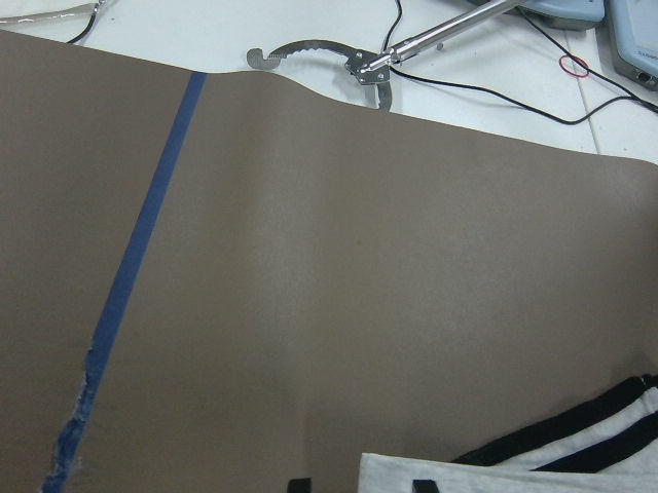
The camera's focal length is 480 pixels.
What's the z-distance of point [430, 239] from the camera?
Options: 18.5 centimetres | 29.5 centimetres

29.5 centimetres

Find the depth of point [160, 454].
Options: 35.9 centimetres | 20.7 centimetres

20.7 centimetres

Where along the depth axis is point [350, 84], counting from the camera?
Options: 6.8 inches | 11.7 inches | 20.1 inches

20.1 inches

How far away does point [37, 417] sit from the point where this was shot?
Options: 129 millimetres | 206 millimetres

206 millimetres

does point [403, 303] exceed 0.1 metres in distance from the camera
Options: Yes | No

Yes

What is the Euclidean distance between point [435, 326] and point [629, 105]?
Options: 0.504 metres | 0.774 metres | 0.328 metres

0.504 metres

